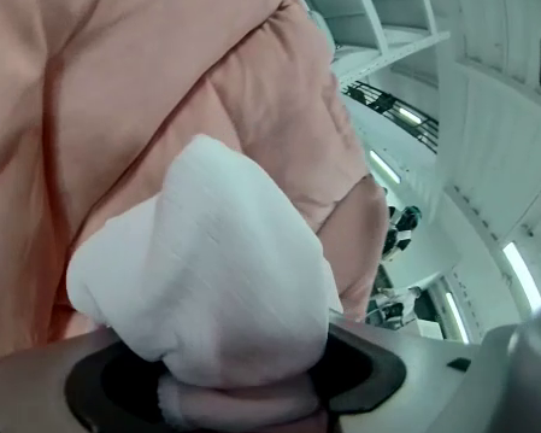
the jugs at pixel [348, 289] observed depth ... Not visible
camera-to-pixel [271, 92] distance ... 7.5 inches
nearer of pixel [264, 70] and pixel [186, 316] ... Pixel [186, 316]
